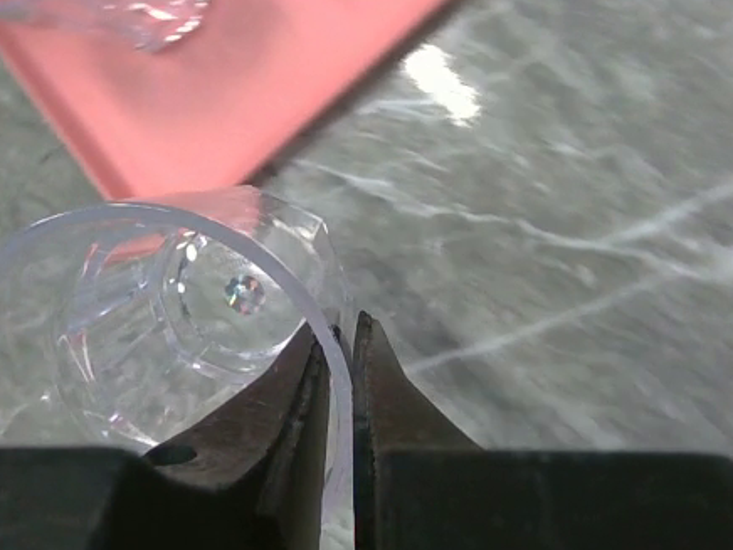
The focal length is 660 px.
From the spot at (691,84), how far is the spot at (555,330) in cm? Number only. 10.5
How much distance separates the camera from the spot at (555,330) in cm? Number only. 26.1
How far are the spot at (496,460) and the spot at (676,253) from each other in cm? Number only. 24.2
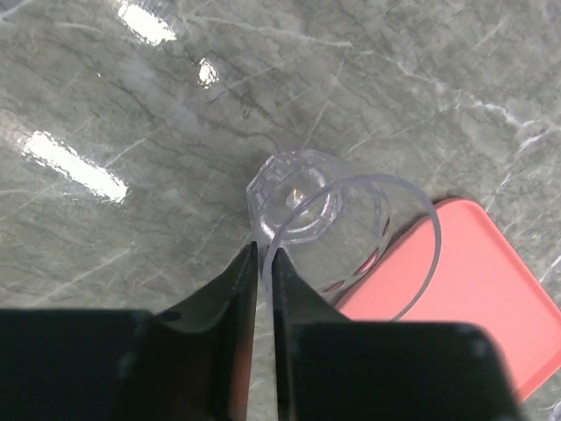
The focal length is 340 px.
From the spot at (545,152), how far is the spot at (310,68) in cm? Number only. 21.5
How much distance separates the camera from the spot at (301,267) in cm? Number only. 24.3
How far are the spot at (436,199) and the spot at (336,130) from each other in cm? Number only. 10.5
